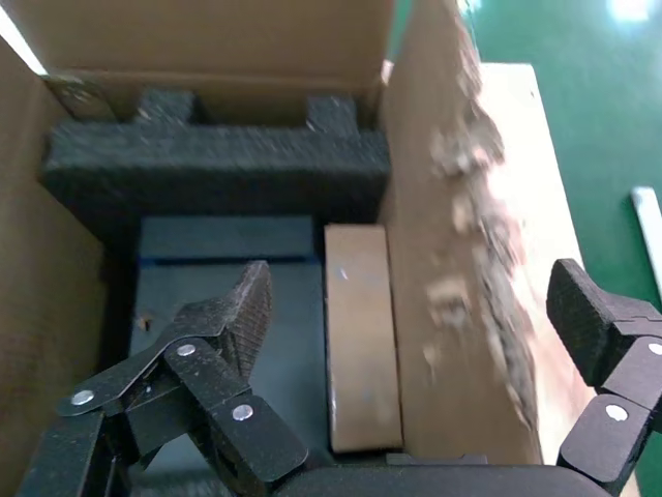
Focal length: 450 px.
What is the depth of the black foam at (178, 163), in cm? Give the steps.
True size ~ 26.3 cm
Edges: (42, 177), (386, 143)
Size in pixels = sqrt((386 - 42)**2 + (177 - 143)**2) = 346 px
Distance from the camera = focal length * true size / size in pixels = 450 * 26.3 / 346 = 34.2 cm
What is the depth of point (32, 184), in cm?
33.4
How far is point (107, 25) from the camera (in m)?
0.321
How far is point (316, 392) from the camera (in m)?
0.383
